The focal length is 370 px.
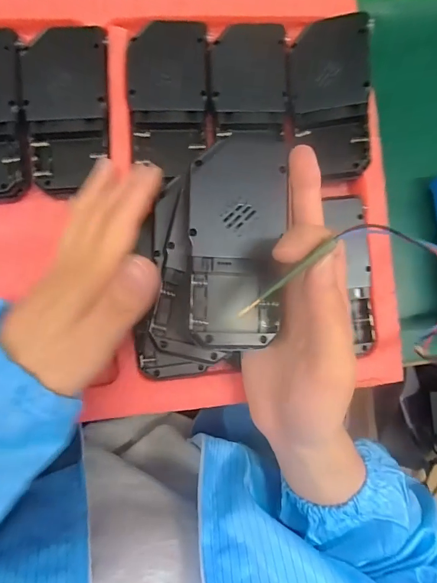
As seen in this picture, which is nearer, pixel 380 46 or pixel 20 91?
pixel 20 91

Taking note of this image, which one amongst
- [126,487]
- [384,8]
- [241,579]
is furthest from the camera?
[384,8]

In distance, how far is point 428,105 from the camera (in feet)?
1.191

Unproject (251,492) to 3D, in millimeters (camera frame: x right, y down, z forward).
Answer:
(24, 144, 267)

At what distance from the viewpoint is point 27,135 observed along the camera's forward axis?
25.8 cm

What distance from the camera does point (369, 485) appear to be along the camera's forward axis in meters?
0.255

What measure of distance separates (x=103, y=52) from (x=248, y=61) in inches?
4.14

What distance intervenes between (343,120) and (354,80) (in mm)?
27

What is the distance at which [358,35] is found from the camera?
27.0 centimetres

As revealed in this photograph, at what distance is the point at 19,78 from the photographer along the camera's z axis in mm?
257

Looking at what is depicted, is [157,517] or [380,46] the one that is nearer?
[157,517]

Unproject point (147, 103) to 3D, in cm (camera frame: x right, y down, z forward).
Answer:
(-5.0, -13.3, 26.5)

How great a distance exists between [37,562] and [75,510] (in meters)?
0.042

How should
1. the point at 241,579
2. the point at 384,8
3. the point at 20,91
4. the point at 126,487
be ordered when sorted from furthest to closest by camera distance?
the point at 384,8, the point at 126,487, the point at 20,91, the point at 241,579

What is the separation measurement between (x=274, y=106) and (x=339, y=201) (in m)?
0.085

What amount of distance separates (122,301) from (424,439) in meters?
0.719

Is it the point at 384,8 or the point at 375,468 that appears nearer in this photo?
the point at 375,468

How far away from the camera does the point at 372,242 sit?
0.280 m

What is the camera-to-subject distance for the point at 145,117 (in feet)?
0.871

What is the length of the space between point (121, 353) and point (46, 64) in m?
0.208

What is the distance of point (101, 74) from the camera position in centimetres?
26.7

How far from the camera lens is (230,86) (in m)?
0.273

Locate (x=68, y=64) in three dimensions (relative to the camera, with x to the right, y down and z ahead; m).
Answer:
(-0.106, -0.159, 0.263)
